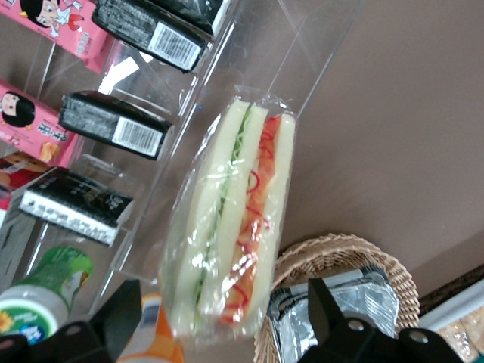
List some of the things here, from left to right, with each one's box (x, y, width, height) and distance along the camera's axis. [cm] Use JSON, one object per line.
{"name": "pink snack package", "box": [0, 0, 113, 73], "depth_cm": 25.4}
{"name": "pink snack package", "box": [0, 79, 78, 88], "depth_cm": 27.6}
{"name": "clear plastic shelf", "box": [0, 0, 363, 316], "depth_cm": 34.0}
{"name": "green bottle", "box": [0, 247, 93, 97], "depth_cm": 22.2}
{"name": "black snack package", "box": [20, 168, 113, 79], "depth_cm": 22.9}
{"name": "black snack package", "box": [59, 91, 113, 69], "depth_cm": 21.1}
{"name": "black snack package", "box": [92, 0, 114, 72], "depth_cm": 19.3}
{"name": "orange bottle", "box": [117, 293, 68, 70], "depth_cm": 20.1}
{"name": "wrapped sandwich", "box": [160, 98, 136, 243], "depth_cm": 15.1}
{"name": "wicker basket", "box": [254, 234, 166, 129], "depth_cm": 42.0}

